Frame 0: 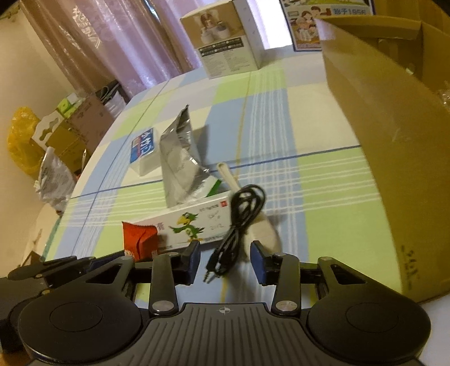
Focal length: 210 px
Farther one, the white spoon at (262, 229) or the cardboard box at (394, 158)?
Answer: white spoon
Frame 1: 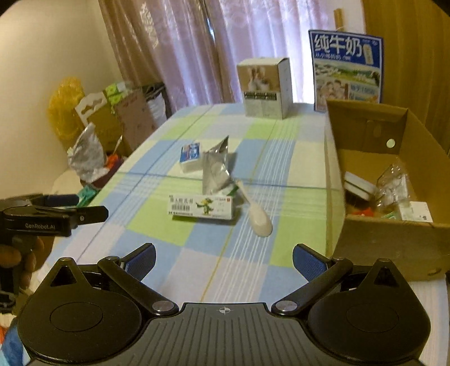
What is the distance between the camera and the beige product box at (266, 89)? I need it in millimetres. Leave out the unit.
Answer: 559
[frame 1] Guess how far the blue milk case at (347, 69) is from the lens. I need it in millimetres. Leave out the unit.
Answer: 444
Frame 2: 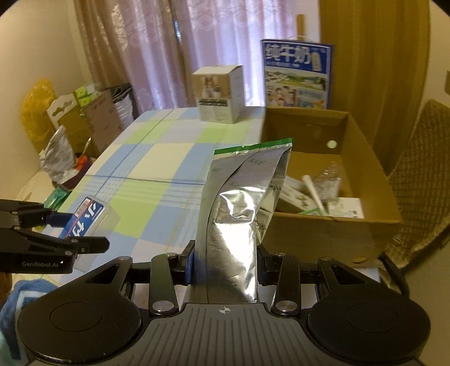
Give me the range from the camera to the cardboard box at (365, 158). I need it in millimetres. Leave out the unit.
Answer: 338
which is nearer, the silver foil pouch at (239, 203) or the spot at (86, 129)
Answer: silver foil pouch at (239, 203)
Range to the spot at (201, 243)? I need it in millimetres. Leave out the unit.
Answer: 113
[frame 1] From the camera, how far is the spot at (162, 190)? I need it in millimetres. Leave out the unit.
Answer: 475
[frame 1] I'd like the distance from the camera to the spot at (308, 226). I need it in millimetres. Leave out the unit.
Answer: 326
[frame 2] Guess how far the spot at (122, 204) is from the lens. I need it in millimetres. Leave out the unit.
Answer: 479
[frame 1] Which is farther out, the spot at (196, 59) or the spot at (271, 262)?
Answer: spot at (196, 59)
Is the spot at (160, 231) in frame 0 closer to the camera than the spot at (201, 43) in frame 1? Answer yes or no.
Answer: yes
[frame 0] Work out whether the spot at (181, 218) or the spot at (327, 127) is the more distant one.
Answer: spot at (327, 127)
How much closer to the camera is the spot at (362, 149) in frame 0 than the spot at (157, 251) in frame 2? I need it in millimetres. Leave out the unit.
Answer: 174
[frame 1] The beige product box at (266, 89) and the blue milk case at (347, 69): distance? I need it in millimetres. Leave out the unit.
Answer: 259
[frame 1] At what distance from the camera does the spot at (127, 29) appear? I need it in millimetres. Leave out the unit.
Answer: 1270
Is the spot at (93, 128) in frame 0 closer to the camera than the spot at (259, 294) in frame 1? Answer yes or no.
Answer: no
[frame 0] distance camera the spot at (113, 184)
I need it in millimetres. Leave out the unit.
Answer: 358
